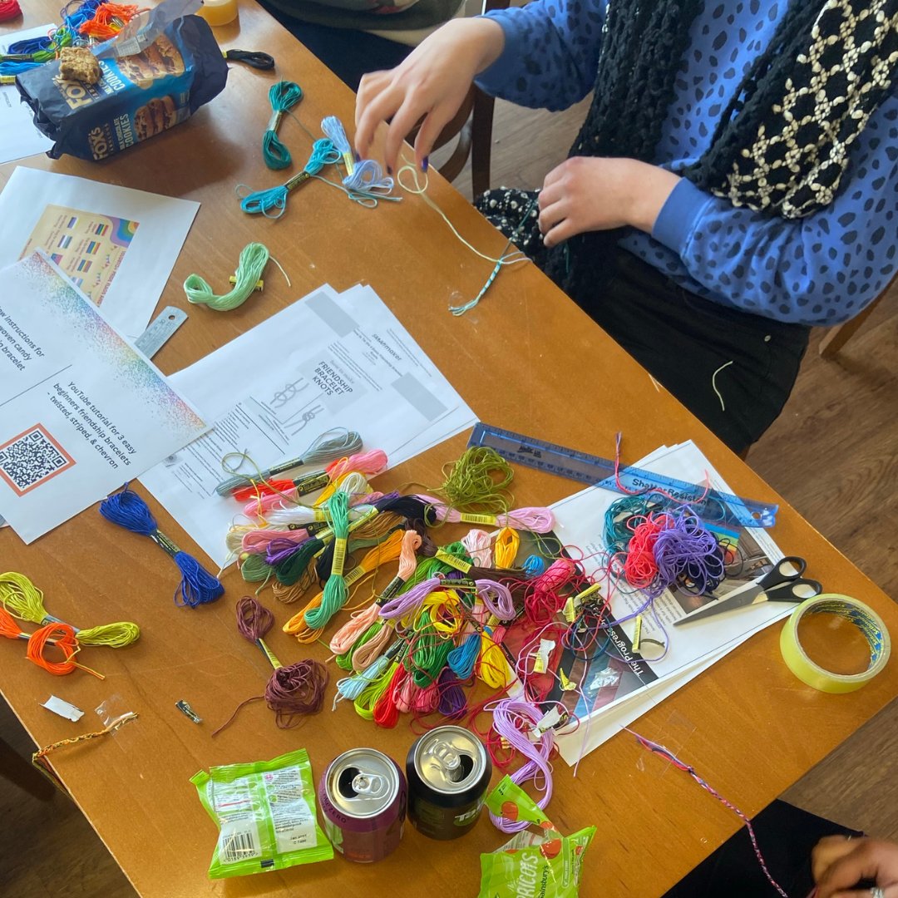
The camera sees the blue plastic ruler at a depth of 114.2 cm.
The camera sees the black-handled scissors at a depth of 109.6 cm.
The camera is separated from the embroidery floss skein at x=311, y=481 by 112.3 cm.
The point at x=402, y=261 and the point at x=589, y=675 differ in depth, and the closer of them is the point at x=589, y=675.
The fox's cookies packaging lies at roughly 123.9 cm from the camera.
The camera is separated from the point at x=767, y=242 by 119.9 cm.
